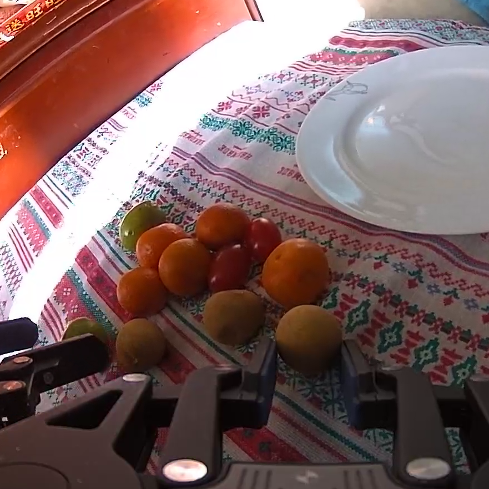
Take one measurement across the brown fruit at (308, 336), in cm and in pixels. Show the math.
Physical size ≈ 2.4 cm
Opposite edges: (293, 368), (323, 308)
Size in pixels = √((323 − 293)² + (368 − 308)²) = 67 px
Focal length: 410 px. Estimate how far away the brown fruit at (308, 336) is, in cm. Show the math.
Distance from the camera = focal length × physical size ÷ size in pixels = 410 × 2.4 ÷ 67 = 14.7 cm
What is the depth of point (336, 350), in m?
0.140
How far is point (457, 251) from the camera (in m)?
0.184
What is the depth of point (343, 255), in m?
0.210
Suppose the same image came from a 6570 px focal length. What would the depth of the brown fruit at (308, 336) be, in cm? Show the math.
Distance from the camera = focal length × physical size ÷ size in pixels = 6570 × 2.4 ÷ 67 = 235.3 cm
